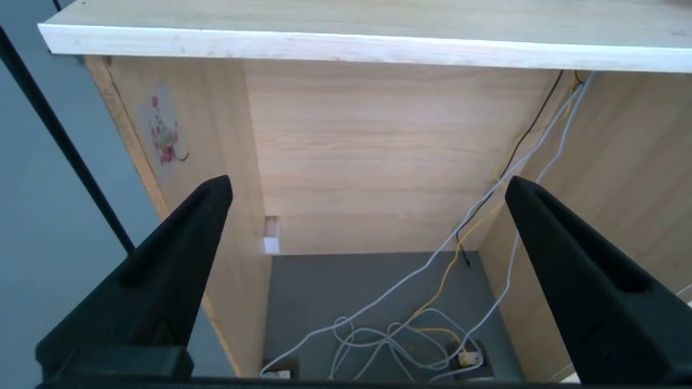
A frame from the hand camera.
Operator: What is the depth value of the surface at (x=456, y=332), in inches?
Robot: 42.1 in
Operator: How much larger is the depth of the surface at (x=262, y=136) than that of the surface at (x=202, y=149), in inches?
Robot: 15.1 in
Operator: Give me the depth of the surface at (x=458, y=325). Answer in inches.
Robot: 42.5 in
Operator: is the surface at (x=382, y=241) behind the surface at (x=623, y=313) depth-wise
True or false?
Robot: True
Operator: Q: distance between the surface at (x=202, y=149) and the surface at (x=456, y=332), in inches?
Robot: 35.6 in
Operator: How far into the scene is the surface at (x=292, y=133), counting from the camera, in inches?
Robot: 33.0 in
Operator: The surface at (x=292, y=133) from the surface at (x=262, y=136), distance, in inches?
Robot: 2.8 in
